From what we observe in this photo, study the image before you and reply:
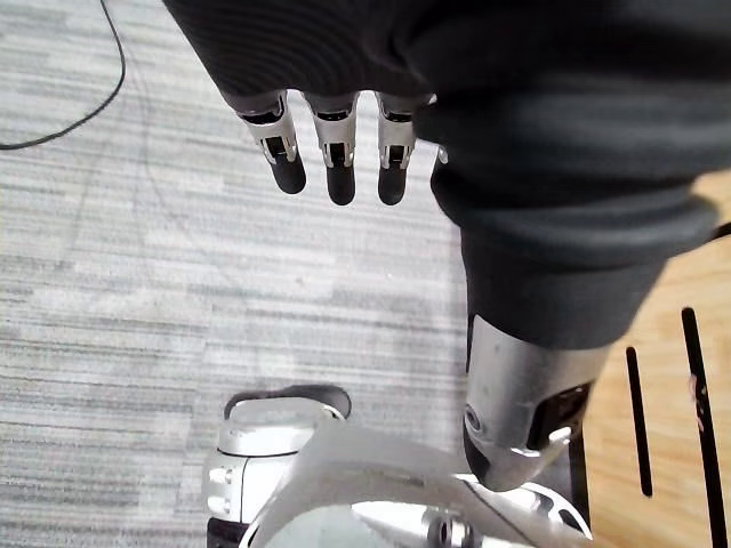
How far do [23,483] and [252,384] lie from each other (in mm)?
340

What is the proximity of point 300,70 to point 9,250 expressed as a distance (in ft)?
2.397

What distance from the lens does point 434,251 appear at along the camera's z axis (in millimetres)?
665

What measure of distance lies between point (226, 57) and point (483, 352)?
0.292 feet

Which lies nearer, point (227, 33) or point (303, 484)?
point (227, 33)

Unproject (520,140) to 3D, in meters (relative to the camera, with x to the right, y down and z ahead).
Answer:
(0.020, -0.020, 0.049)

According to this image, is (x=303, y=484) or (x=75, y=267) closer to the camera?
(x=303, y=484)

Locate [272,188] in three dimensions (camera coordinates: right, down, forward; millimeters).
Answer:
(-192, -178, 645)

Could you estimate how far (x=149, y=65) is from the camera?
2.218 ft

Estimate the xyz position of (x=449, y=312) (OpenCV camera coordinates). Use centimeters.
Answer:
(13.7, 5.1, 63.2)

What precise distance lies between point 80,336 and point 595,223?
687 mm

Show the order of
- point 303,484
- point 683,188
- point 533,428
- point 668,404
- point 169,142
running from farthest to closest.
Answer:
point 169,142
point 668,404
point 303,484
point 533,428
point 683,188

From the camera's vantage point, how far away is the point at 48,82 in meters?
0.614

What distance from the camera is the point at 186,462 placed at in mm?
518

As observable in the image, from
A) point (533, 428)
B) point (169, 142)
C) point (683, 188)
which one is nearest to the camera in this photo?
point (683, 188)

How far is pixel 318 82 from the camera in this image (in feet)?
0.267

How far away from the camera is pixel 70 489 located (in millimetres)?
488

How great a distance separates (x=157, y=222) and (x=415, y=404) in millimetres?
540

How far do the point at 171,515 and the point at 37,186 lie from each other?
57.3 cm

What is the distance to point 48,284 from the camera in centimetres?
54.0

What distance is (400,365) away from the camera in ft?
1.940

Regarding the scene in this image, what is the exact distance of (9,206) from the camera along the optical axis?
0.557m
